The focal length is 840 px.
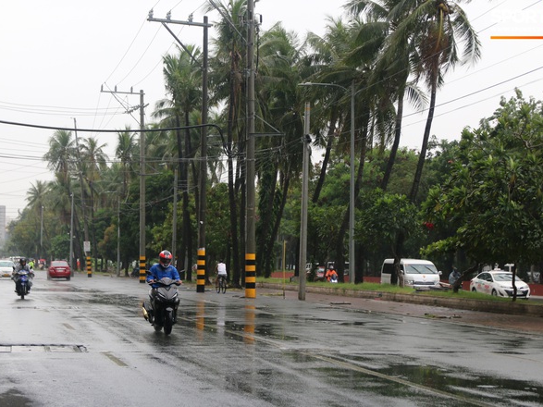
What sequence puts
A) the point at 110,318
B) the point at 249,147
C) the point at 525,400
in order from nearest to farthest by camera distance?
1. the point at 525,400
2. the point at 110,318
3. the point at 249,147

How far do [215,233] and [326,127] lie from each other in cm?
1480

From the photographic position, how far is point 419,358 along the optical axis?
14.1 meters

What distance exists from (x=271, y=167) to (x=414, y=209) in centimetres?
1867

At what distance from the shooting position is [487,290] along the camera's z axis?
4151cm

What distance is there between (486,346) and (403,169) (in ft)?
172

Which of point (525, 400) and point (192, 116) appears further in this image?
point (192, 116)

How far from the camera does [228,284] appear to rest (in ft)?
181

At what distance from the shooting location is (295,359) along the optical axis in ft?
43.7

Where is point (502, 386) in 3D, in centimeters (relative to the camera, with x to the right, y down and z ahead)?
(298, 236, 1092)

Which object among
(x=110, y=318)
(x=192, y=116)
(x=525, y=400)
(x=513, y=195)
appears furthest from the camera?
(x=192, y=116)

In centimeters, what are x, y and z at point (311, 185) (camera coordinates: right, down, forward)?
(347, -157, 7371)

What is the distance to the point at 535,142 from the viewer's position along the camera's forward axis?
28063 millimetres

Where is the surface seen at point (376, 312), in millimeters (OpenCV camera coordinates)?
(3525, 3634, 28276)

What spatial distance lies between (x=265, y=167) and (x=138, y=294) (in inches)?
849

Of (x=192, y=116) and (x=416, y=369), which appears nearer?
(x=416, y=369)

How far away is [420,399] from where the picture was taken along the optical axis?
964 cm

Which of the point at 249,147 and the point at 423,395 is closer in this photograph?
the point at 423,395

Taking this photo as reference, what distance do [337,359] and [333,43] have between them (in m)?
41.0

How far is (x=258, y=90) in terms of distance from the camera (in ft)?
172

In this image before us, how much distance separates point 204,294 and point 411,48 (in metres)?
15.4

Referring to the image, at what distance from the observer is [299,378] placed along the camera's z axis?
436 inches

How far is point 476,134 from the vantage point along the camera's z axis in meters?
30.1
